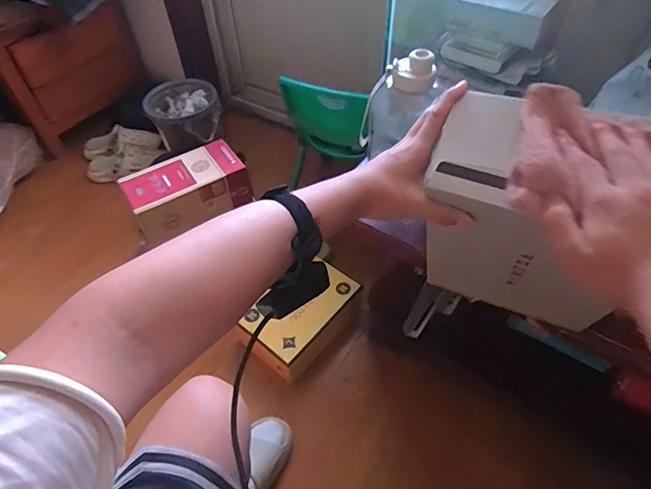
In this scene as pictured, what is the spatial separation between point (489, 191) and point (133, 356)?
32.1 centimetres

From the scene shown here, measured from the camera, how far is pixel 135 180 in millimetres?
1042

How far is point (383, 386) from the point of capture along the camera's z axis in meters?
1.090

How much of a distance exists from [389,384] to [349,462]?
197 millimetres

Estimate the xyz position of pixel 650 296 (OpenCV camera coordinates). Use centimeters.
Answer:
(21.6, 3.4, 29.9)

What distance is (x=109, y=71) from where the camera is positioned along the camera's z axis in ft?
5.350

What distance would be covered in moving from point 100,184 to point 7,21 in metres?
0.543

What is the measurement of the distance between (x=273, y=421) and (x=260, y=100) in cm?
125.8

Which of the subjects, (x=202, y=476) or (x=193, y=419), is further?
(x=193, y=419)

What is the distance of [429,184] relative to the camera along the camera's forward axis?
430 mm

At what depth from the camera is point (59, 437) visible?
8.22 inches

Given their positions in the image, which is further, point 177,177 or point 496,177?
point 177,177

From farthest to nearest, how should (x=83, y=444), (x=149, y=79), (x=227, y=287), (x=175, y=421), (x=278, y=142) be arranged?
1. (x=278, y=142)
2. (x=149, y=79)
3. (x=175, y=421)
4. (x=227, y=287)
5. (x=83, y=444)

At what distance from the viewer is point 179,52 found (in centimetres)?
179.9

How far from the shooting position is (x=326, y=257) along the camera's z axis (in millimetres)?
1297

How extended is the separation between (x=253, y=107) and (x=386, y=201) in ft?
4.956

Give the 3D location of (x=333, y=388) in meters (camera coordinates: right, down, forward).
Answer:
(0.020, 0.356, 1.108)

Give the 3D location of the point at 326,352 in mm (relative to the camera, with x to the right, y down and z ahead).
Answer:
(3, 279, 1154)

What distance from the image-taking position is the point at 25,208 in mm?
1481

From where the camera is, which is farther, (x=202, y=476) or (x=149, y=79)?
(x=149, y=79)

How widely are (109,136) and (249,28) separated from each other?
2.096 ft

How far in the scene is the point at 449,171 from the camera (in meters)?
0.423

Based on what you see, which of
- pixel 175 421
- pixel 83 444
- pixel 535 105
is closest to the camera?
pixel 83 444
